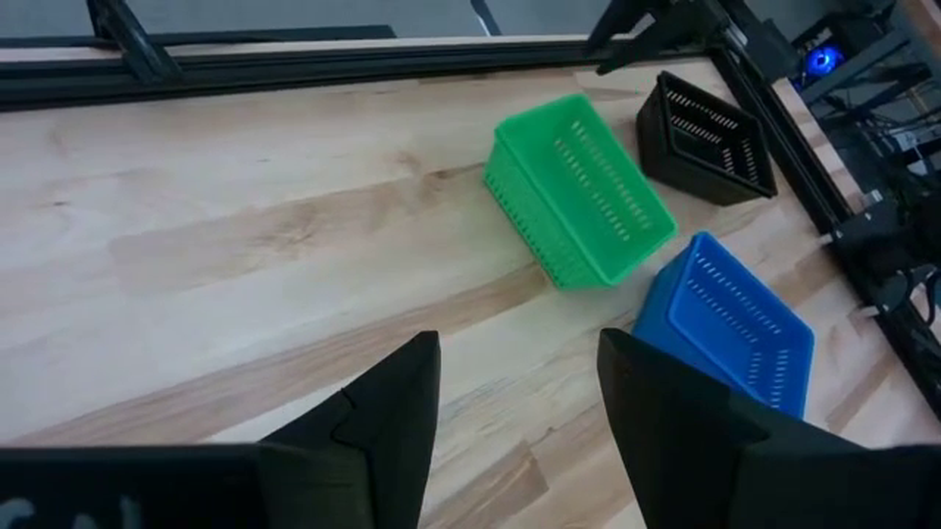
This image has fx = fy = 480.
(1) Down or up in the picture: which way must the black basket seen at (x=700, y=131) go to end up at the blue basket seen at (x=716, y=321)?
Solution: down
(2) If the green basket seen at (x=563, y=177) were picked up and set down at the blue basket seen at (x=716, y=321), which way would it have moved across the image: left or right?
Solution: right
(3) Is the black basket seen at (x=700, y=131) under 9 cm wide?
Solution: no
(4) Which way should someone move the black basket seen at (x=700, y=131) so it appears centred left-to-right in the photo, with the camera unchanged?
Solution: left
